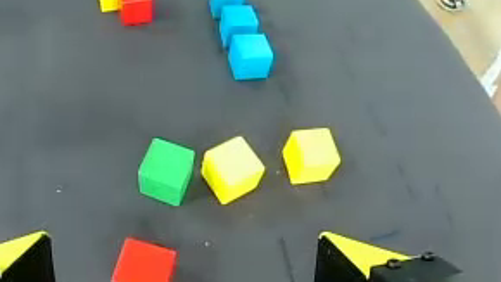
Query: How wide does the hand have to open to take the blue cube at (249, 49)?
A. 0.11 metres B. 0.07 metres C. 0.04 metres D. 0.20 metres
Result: C
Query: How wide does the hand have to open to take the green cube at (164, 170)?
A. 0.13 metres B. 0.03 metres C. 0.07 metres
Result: B
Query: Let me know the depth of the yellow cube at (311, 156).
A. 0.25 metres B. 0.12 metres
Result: A
